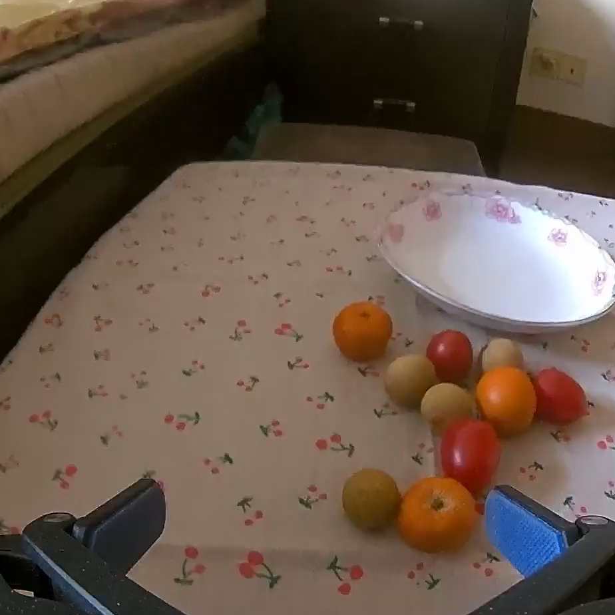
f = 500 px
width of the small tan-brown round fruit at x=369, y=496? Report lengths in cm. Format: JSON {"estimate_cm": 2.6}
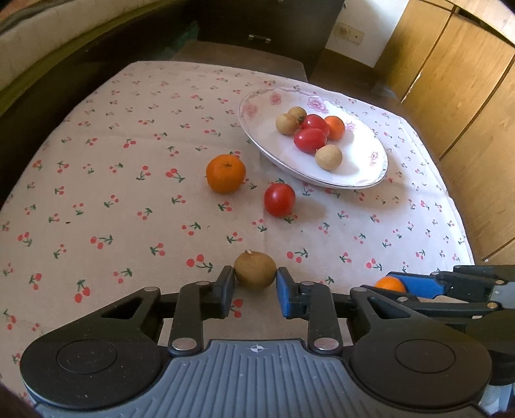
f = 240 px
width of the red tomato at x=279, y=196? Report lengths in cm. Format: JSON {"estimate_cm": 2.7}
